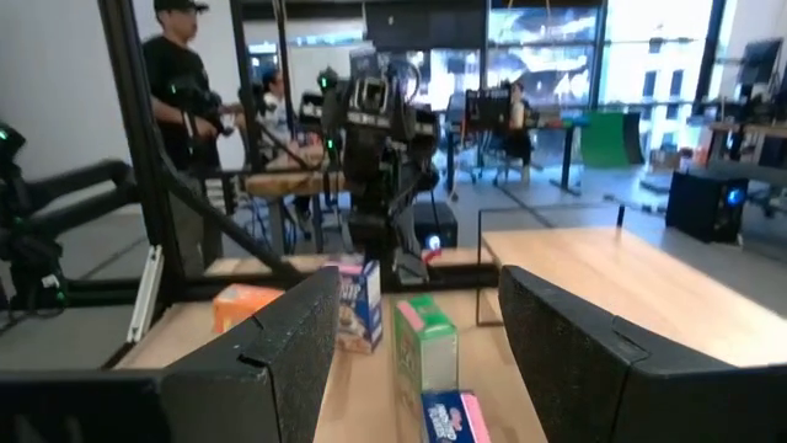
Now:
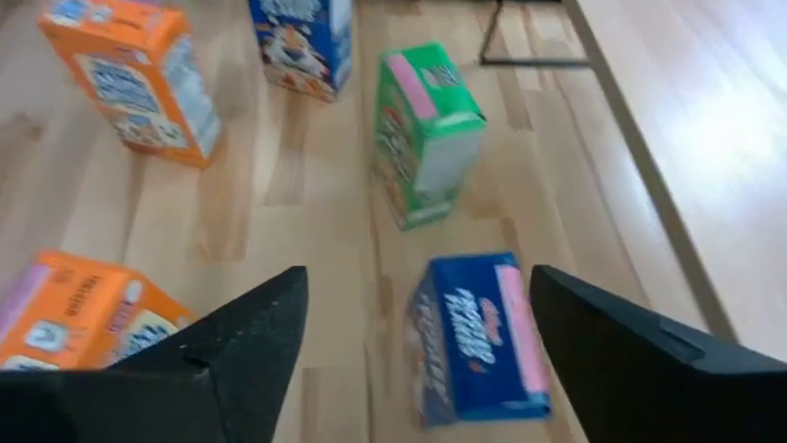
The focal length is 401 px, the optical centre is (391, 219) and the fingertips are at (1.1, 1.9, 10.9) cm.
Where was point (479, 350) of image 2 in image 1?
[447, 433]
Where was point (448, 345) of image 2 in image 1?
[429, 435]
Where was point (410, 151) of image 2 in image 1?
[414, 357]
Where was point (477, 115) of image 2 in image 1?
[452, 325]
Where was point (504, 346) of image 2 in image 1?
[463, 430]
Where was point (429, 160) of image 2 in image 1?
[426, 359]
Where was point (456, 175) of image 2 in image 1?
[449, 376]
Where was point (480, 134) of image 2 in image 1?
[456, 338]
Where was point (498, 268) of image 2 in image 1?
[462, 395]
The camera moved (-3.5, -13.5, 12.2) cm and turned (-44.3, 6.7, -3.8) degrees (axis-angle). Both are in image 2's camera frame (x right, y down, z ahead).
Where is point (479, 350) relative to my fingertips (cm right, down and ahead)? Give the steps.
Same point in image 1: (447, 433)
Lens distortion: small
With the camera's turn undone = (447, 433) rotated by (44.3, -6.7, 3.8) degrees = (392, 103)
Disparity in y = 103 − 350 = -247 px
Pixels from centre = 103 − 219 = -116 px
Depth = (focal length × move down − pixels from centre × move ahead) ÷ disparity = (401 × (-13.5) − (-116) × 12.2) ÷ (-247) = (-5413.5 − (-1415.2)) ÷ (-247) = -3998.3 ÷ (-247) = 16.2 cm
Right of the camera = (x − centre x) × depth ÷ focal length = (479 − 391) × 16.2 ÷ 401 = 3.6 cm
Down from the camera = (y − centre y) × depth ÷ focal length = (350 − 219) × 16.2 ÷ 401 = 5.3 cm
Offset = (right, down, depth) − fingertips = (3.6, 5.3, 16.2) − (1.1, 1.9, 10.9) = (2.5, 3.4, 5.3) cm
Between the fingers? no
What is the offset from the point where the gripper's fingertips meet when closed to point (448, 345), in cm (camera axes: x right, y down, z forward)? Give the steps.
Same point in image 1: (429, 435)
Lens distortion: small
With the camera's turn undone = (429, 435) rotated by (44.3, -6.7, 3.8) degrees = (376, 104)
Disparity in y = 104 − 345 = -241 px
Pixels from centre = 104 − 219 = -115 px
Depth = (focal length × move down − pixels from centre × move ahead) ÷ disparity = (401 × (-13.5) − (-115) × 12.2) ÷ (-241) = (-5413.5 − (-1403)) ÷ (-241) = -4010.5 ÷ (-241) = 16.6 cm
Right of the camera = (x − centre x) × depth ÷ focal length = (448 − 391) × 16.6 ÷ 401 = 2.4 cm
Down from the camera = (y − centre y) × depth ÷ focal length = (345 − 219) × 16.6 ÷ 401 = 5.2 cm
Offset = (right, down, depth) − fingertips = (2.4, 5.2, 16.6) − (1.1, 1.9, 10.9) = (1.3, 3.3, 5.7) cm
Between the fingers? no
